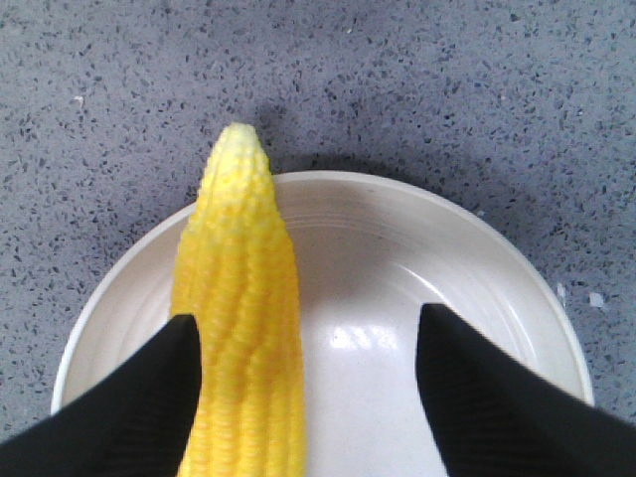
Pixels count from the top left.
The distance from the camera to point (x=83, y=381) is 18.4cm.
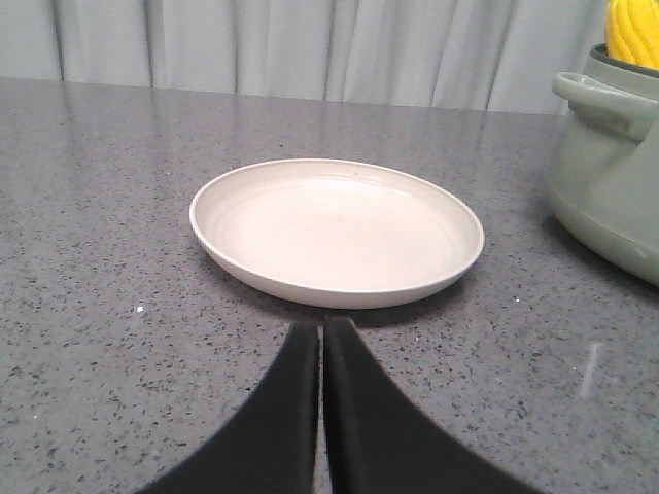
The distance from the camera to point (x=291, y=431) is 7.3cm.
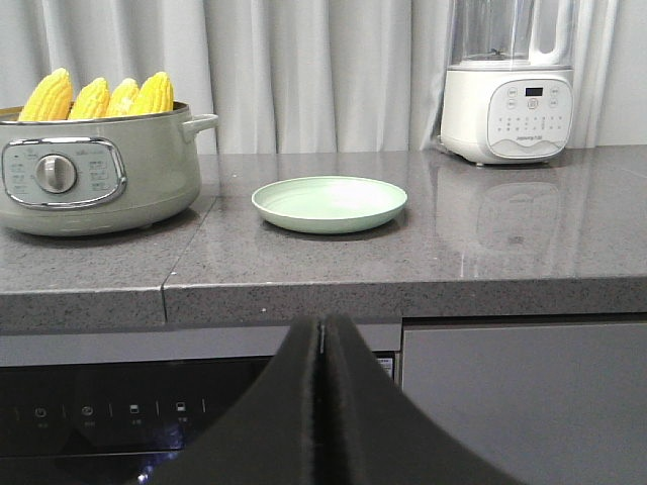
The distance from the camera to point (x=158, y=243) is 56.7cm.
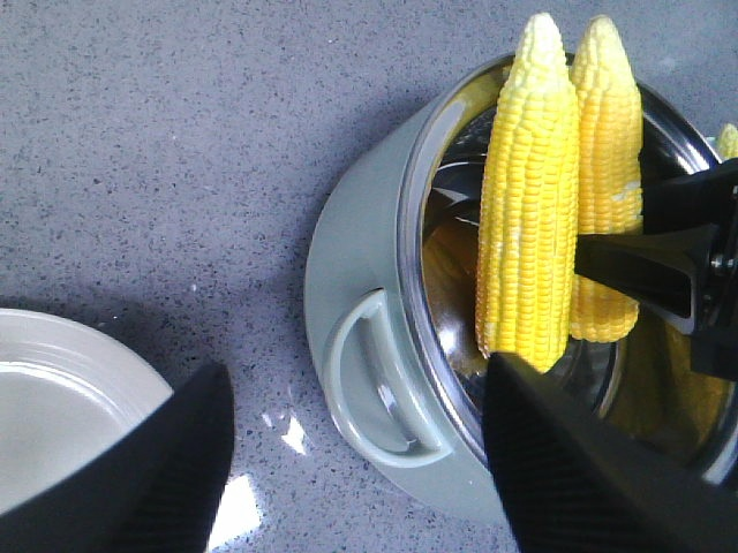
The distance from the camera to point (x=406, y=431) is 23.9cm.
